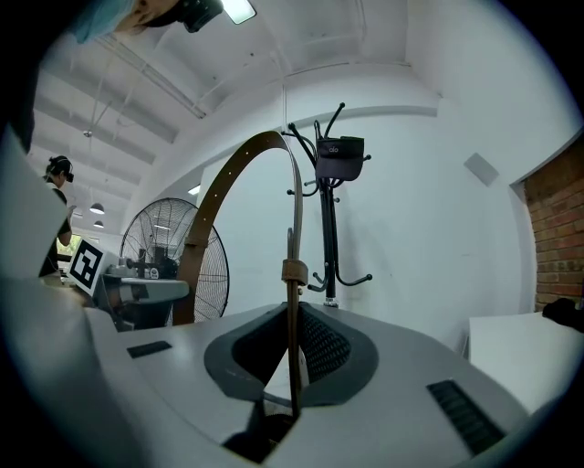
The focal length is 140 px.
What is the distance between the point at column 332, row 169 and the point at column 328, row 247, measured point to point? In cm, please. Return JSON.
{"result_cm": 24.2}
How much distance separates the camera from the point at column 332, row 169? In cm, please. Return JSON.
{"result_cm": 37.2}
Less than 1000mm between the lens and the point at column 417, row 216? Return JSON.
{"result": true}
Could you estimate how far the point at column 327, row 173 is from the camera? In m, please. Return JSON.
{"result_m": 0.380}
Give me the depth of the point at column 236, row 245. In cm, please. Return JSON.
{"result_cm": 95.3}
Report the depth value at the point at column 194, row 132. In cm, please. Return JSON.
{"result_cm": 163.7}
